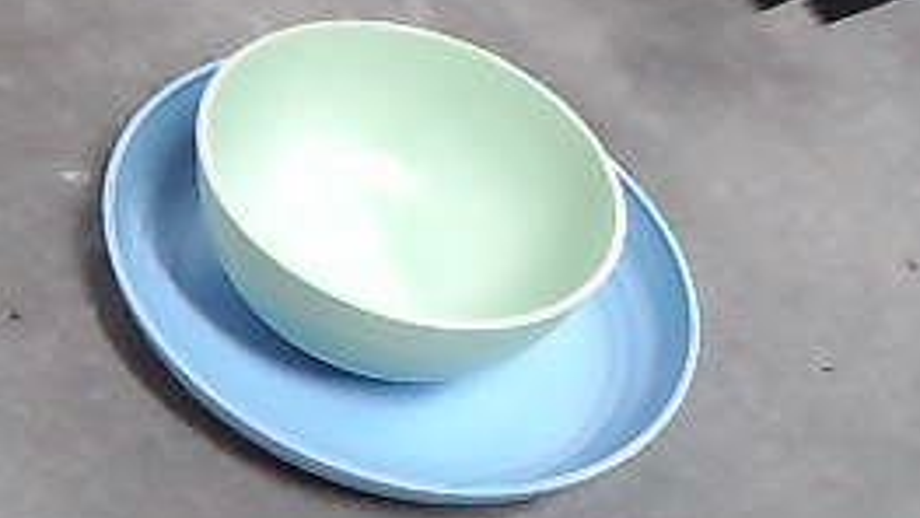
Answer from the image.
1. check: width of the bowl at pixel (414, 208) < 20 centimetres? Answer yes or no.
yes
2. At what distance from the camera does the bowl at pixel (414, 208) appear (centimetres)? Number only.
54.6
